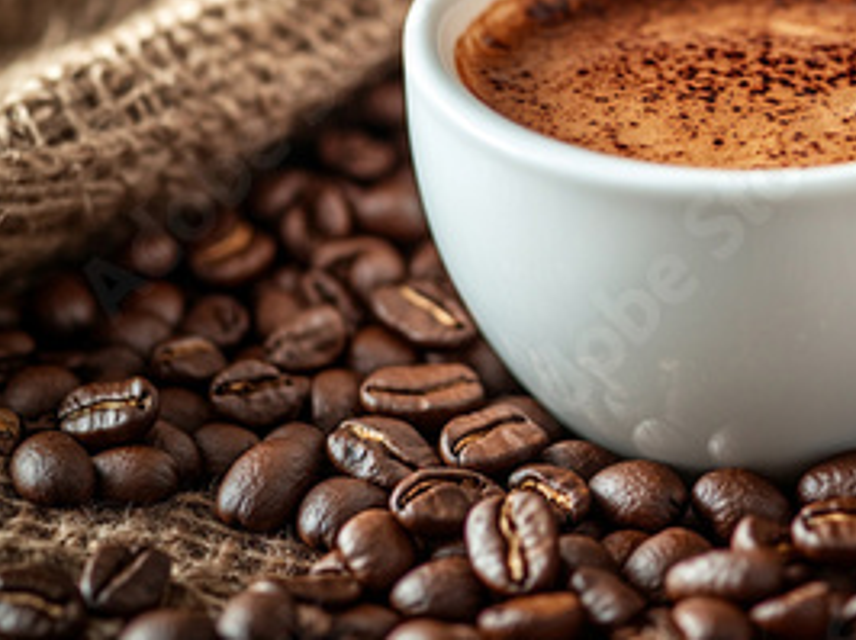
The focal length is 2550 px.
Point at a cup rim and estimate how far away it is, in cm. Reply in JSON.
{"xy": [712, 178], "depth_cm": 23.4}
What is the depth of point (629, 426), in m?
0.256
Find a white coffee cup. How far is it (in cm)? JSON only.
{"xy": [799, 246], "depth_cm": 23.7}
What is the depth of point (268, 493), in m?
0.254
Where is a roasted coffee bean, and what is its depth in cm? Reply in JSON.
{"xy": [423, 393], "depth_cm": 26.5}
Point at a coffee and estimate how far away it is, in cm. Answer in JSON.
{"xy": [748, 53], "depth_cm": 27.5}
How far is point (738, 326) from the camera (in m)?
0.242
